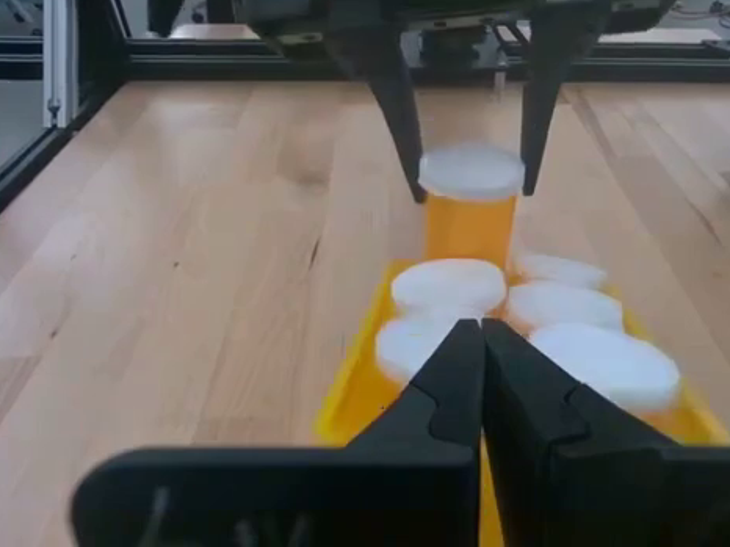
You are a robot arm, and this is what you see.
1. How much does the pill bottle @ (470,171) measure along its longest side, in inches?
approx. 2.1 inches
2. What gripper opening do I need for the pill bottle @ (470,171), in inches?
approx. 1.5 inches
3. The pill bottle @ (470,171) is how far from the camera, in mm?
approx. 216 millimetres
